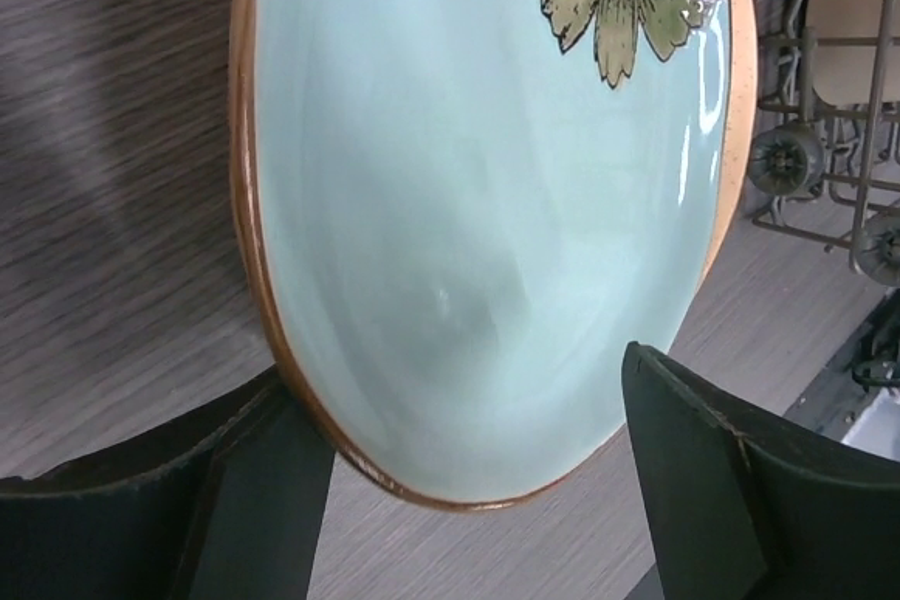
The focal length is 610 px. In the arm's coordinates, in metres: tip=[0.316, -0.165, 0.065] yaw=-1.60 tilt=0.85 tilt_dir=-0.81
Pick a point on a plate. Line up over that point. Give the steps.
Plate: pixel (480, 89)
Spot straight below the gripper: (455, 337)
Error right in the picture: about 0.016 m
Error up in the picture: about 0.061 m
Picture right, in the arm's axes = (cos(yaw), sin(yaw)) = (cos(-1.60), sin(-1.60)) = (-0.029, -1.000)
Picture up, in the arm's axes = (-sin(yaw), cos(yaw)) = (1.000, -0.029)
Move = error right * picture right + error up * picture up = 0.016 * (-0.029, -1.000) + 0.061 * (1.000, -0.029) = (0.061, -0.018) m
Target = tip + move = (0.316, -0.165) + (0.061, -0.018) = (0.377, -0.183) m
Distance to move = sqrt(0.061^2 + (-0.018)^2) = 0.064 m
Lined up before moving (within 0.02 m)? 0.064 >= 0.02, so no
